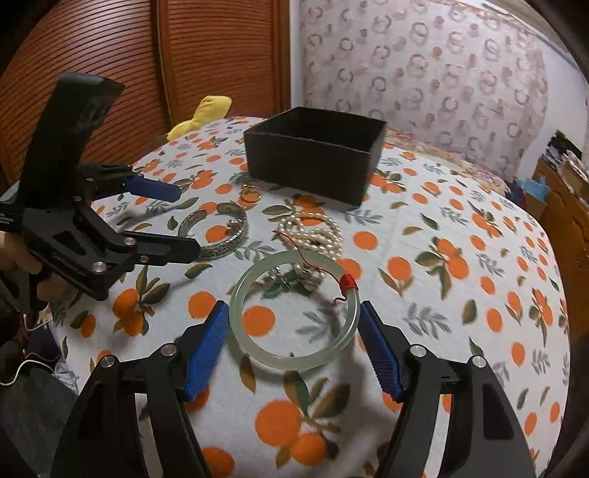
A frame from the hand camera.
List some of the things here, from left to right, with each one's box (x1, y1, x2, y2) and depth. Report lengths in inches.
- yellow plush toy: [167, 96, 232, 141], 21.2 in
- gold ring: [240, 184, 263, 204], 9.1 in
- black open box: [244, 107, 386, 206], 7.1 in
- white pearl bracelet: [278, 211, 343, 260], 6.8 in

